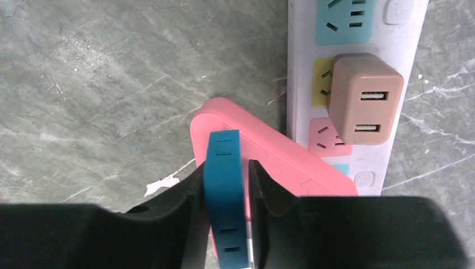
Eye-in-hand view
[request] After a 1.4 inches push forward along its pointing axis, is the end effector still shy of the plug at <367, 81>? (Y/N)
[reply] N
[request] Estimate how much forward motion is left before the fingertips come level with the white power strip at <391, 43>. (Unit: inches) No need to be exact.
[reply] about 2 inches
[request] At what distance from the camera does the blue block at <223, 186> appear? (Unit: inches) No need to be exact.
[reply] about 4 inches
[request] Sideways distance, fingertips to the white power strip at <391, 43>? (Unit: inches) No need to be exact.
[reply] right: 4 inches
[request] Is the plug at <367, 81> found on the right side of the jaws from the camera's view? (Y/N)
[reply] Y
